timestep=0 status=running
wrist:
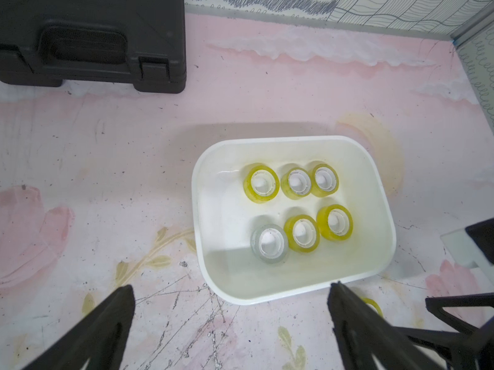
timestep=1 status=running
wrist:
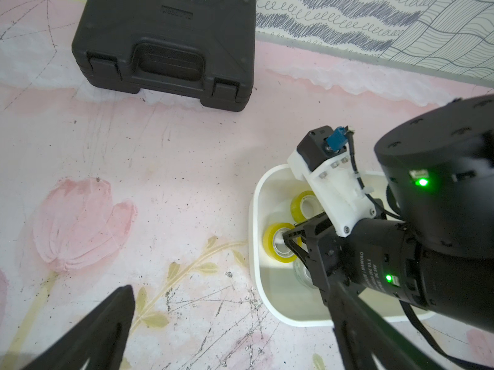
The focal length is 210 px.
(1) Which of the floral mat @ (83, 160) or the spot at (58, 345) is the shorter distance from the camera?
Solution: spot at (58, 345)
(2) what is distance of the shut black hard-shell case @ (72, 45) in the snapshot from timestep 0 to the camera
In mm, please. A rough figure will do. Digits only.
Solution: 238
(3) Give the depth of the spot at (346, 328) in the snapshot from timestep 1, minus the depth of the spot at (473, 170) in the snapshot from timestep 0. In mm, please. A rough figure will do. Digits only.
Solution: -352
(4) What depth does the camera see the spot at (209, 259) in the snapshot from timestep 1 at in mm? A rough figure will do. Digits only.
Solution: 269
